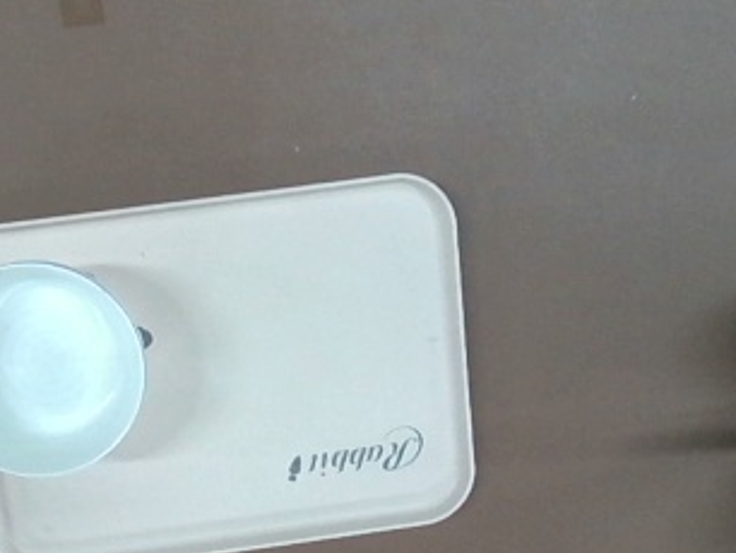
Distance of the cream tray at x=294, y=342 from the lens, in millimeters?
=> 570 millimeters
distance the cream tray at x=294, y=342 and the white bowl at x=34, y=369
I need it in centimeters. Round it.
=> 16 centimeters
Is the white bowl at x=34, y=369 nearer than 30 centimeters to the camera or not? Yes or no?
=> No
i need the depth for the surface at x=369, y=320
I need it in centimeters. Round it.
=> 58 centimeters
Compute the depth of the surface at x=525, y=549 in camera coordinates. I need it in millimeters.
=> 615 millimeters
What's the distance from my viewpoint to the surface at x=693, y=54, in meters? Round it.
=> 0.60 meters
